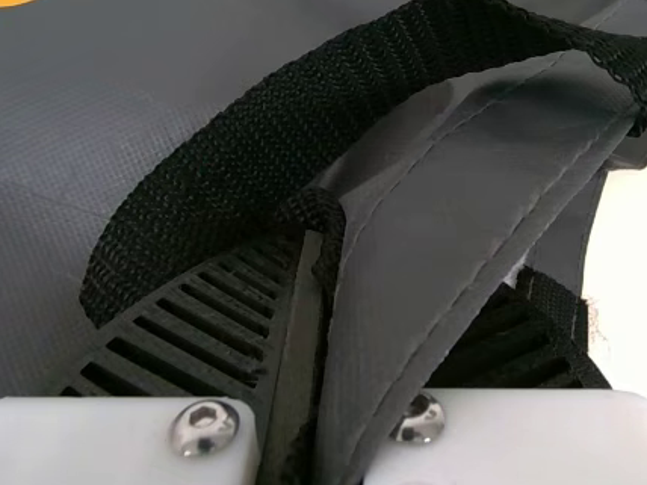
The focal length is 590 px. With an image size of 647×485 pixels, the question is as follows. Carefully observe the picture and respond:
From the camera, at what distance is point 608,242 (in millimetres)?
423

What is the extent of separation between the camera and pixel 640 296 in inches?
16.50

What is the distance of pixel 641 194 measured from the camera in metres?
0.448

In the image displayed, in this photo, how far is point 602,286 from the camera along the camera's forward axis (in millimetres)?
411

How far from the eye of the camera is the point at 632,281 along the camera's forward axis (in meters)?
0.421

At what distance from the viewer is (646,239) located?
436mm
